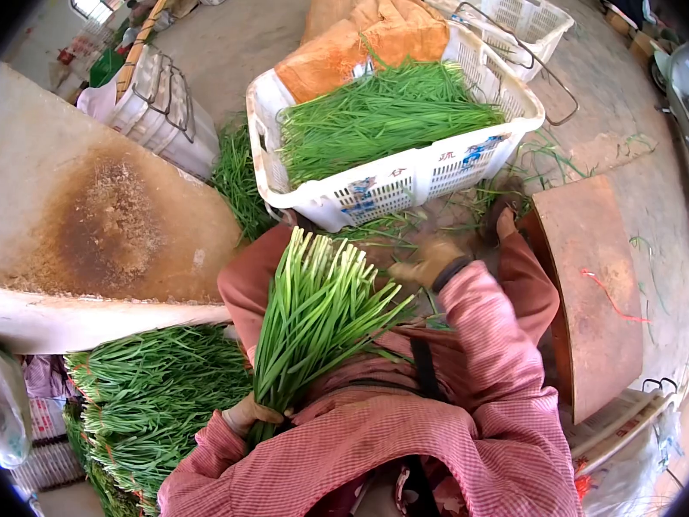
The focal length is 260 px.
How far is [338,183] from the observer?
19.50 inches

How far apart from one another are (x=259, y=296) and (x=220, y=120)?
110.1 centimetres

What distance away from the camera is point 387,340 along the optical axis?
438mm

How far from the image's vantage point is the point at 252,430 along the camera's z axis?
32.9 cm

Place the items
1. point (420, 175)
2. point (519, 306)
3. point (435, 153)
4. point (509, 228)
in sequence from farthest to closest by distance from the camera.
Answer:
1. point (509, 228)
2. point (420, 175)
3. point (435, 153)
4. point (519, 306)

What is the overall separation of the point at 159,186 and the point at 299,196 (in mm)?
346

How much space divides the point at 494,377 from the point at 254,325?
39.1 cm

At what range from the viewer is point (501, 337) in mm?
274

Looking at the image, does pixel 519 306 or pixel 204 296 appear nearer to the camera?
pixel 519 306

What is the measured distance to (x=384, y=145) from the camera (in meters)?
0.59

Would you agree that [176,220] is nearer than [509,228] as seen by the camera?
Yes

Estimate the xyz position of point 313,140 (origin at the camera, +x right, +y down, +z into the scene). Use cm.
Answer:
(-8.3, -31.6, 65.3)

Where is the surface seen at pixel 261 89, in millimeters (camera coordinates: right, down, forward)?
(-248, -502, 642)

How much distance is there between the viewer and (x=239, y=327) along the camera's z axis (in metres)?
0.46

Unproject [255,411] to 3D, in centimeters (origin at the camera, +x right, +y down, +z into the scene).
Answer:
(-13.6, 22.9, 33.3)

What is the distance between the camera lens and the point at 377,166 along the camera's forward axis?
484 mm

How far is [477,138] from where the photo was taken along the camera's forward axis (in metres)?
0.45

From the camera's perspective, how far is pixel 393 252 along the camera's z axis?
81.7 centimetres

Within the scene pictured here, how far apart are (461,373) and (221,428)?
1.319 ft

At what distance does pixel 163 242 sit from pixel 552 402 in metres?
0.72

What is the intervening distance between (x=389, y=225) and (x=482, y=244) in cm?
30.9

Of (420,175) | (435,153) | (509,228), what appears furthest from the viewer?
(509,228)
